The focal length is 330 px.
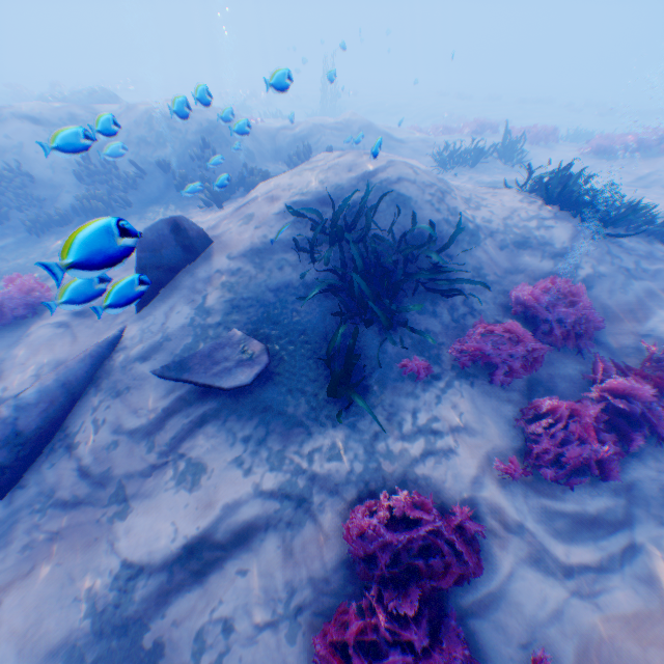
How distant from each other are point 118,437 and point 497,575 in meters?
4.78

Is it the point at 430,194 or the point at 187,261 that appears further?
the point at 430,194

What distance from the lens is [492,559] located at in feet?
11.1

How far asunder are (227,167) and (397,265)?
9.28 m

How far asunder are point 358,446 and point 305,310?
2272mm

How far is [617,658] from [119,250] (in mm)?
5358

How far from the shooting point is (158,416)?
4.52m

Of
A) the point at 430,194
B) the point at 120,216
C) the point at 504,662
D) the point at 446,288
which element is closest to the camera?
the point at 504,662

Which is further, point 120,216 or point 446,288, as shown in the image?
point 120,216

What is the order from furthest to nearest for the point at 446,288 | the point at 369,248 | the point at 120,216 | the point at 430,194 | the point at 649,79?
1. the point at 649,79
2. the point at 120,216
3. the point at 430,194
4. the point at 369,248
5. the point at 446,288

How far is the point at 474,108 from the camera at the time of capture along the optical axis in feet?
112

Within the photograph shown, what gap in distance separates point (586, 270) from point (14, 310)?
10.9m

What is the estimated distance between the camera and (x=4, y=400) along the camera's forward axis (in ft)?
17.5

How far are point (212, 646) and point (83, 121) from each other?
15880 millimetres

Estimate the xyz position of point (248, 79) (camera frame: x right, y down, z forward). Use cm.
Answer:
(-1268, -3836, 5041)

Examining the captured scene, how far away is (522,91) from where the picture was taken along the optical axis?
46406 mm

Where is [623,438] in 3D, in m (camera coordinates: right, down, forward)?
(3.61, 1.32, 4.12)

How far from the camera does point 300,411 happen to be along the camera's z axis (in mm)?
4363

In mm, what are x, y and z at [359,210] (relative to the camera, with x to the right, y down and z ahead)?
(464, -2057, 5602)

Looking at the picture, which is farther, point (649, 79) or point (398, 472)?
point (649, 79)

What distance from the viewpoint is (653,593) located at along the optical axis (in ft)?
10.6

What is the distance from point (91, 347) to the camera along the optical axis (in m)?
5.17

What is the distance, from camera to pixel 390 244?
5.52m
